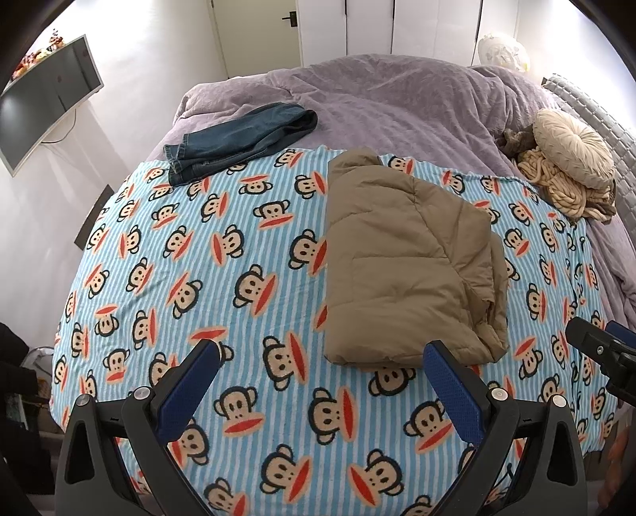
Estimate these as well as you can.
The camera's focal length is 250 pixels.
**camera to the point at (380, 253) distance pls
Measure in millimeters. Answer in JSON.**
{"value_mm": 302}

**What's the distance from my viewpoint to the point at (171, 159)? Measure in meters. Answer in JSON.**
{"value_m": 0.508}

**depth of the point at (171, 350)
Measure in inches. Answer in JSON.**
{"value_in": 13.3}

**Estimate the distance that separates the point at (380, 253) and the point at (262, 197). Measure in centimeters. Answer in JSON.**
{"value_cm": 30.7}

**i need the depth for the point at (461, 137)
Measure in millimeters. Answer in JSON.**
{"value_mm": 637}

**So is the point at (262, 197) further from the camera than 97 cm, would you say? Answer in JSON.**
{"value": false}

